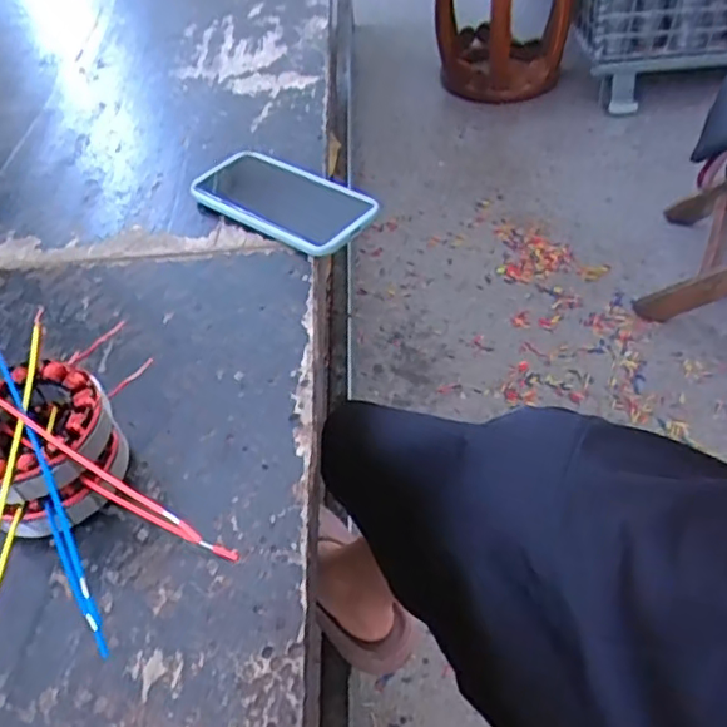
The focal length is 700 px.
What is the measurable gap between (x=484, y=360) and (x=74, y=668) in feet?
3.04

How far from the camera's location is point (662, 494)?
1.225 feet

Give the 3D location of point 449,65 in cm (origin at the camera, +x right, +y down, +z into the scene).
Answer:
(20.4, -70.6, 166.6)

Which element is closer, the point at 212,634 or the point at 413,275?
the point at 212,634

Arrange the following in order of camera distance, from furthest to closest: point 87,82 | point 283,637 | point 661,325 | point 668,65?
point 668,65 > point 661,325 > point 87,82 > point 283,637

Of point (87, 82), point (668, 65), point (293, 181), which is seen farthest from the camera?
point (668, 65)

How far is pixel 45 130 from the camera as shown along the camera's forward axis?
31.04 inches

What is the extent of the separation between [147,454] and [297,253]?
21.1cm

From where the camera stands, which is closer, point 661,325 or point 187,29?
point 187,29

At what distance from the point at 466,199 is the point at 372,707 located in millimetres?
1007

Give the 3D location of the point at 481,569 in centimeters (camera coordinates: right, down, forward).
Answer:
(7.5, 13.1, 44.7)

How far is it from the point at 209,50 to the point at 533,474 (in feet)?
2.34

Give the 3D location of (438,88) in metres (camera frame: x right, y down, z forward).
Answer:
(0.190, -0.700, 1.787)

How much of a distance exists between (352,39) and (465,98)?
20.21 inches

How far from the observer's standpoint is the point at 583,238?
137.0cm

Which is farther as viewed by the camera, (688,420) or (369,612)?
(688,420)

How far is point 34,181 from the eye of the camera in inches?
27.58

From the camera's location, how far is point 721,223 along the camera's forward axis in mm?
1298

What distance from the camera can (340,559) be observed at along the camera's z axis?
27.10 inches

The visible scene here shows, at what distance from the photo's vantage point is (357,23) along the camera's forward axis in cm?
208.2

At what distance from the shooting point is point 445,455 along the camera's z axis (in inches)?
17.24

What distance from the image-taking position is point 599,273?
129.6 centimetres

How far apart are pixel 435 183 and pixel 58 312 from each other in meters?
1.11
